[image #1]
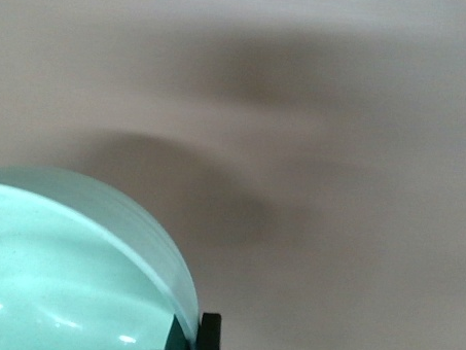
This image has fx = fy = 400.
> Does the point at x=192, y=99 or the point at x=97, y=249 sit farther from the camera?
The point at x=192, y=99.
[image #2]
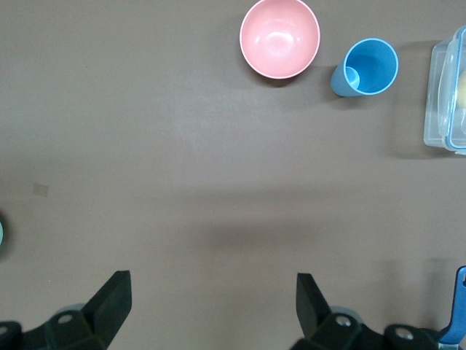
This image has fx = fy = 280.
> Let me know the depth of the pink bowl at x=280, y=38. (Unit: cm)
Roughly 51.2 cm.
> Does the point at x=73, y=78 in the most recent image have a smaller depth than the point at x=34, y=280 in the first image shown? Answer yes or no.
No.
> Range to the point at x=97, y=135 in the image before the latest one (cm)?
Roughly 23.4 cm.
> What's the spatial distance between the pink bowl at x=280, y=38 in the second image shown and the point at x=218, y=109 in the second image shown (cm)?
Roughly 17.2 cm.
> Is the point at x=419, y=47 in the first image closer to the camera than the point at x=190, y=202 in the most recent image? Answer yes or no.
Yes.
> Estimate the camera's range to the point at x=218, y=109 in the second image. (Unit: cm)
Roughly 54.1 cm.
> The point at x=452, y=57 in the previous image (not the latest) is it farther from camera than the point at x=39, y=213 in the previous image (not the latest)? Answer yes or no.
Yes.
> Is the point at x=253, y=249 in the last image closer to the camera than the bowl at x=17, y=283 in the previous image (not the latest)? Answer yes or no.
No.
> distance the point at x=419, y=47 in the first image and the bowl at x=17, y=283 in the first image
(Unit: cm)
Roughly 22.5 cm.
